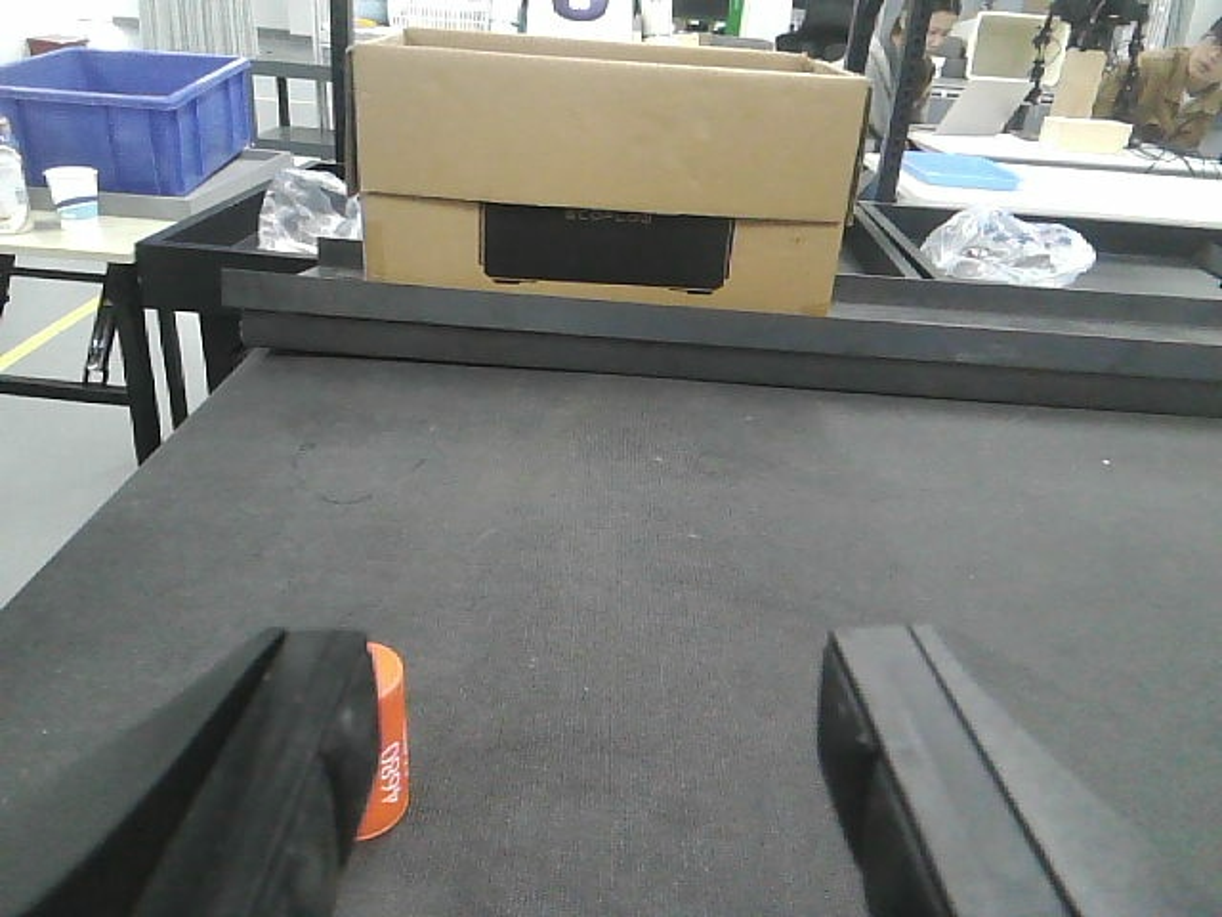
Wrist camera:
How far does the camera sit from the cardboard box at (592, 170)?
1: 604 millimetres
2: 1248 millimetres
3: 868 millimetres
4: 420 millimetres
3
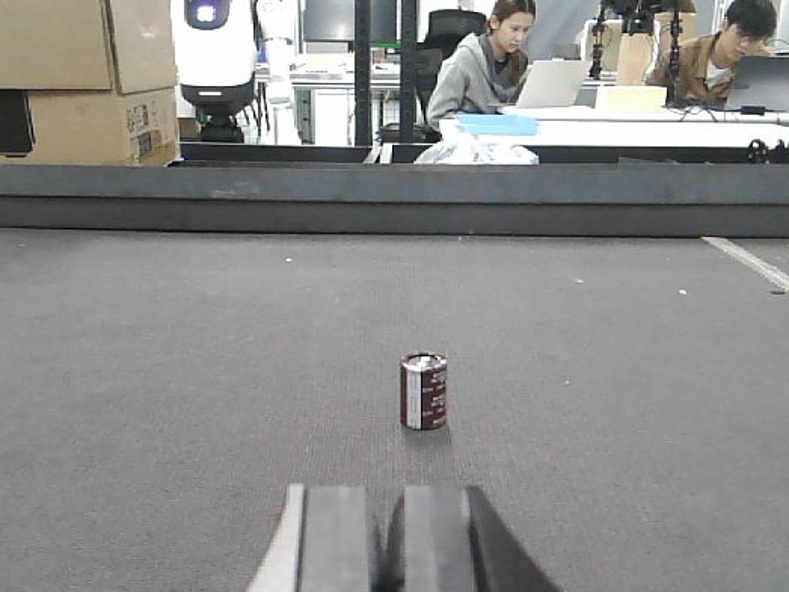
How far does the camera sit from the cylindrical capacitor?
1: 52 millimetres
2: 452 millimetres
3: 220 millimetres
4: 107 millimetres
2
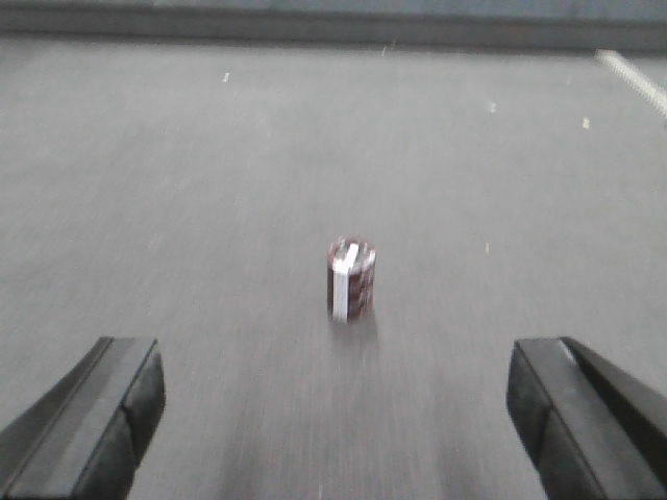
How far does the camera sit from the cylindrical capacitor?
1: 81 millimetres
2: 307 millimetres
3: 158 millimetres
2
